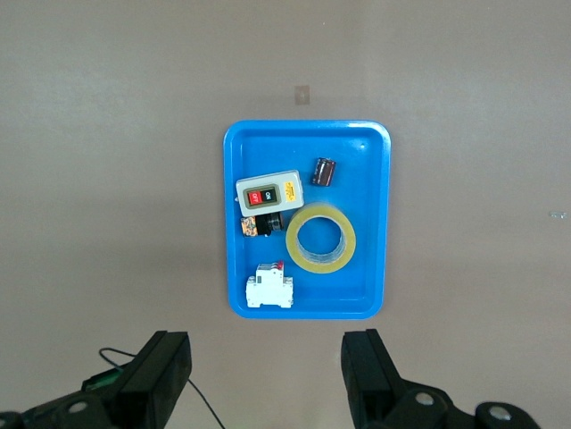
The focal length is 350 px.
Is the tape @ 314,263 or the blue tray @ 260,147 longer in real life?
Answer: The blue tray
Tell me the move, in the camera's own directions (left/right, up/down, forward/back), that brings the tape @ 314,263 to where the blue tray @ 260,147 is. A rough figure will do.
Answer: 88 millimeters to the left / 189 millimeters up / 11 millimeters forward
